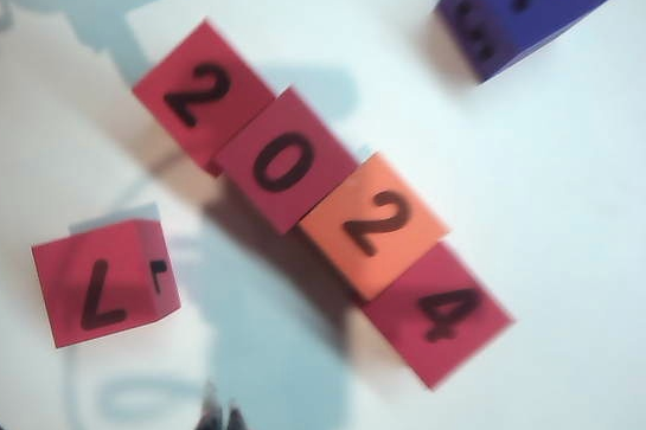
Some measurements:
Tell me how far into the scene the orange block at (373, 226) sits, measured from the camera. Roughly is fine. The estimated depth of the orange block at (373, 226) from the camera is 10 in.
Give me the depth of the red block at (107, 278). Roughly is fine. Judging by eye, the red block at (107, 278) is 10 in from the camera.
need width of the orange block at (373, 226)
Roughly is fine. To fit around the orange block at (373, 226), the fingers should spread 2 in.
